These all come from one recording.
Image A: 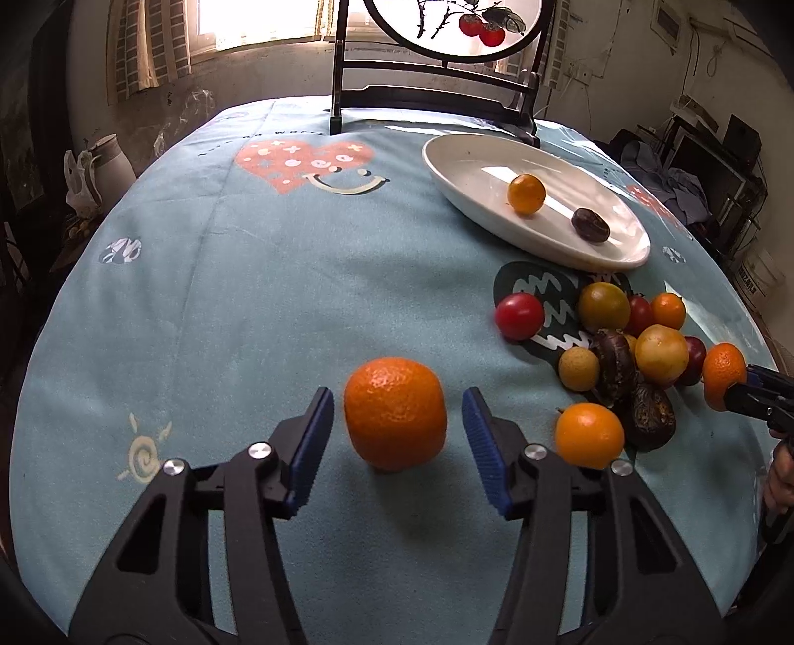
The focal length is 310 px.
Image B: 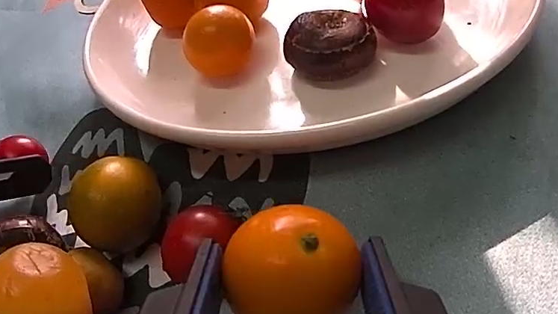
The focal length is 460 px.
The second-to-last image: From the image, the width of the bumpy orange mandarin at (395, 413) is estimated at 4 cm.
